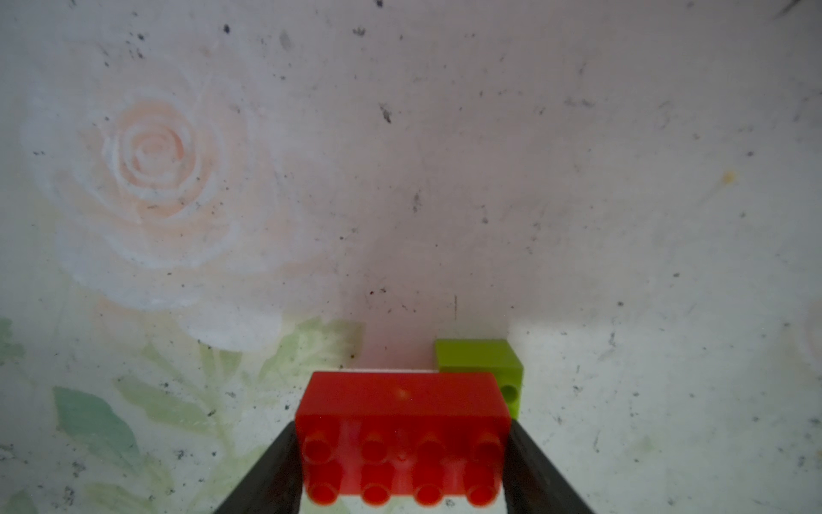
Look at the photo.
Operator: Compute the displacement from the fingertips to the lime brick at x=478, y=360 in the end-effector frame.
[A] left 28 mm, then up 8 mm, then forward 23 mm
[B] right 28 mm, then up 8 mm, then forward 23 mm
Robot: B
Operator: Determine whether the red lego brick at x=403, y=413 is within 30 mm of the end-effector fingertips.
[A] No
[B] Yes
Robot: B
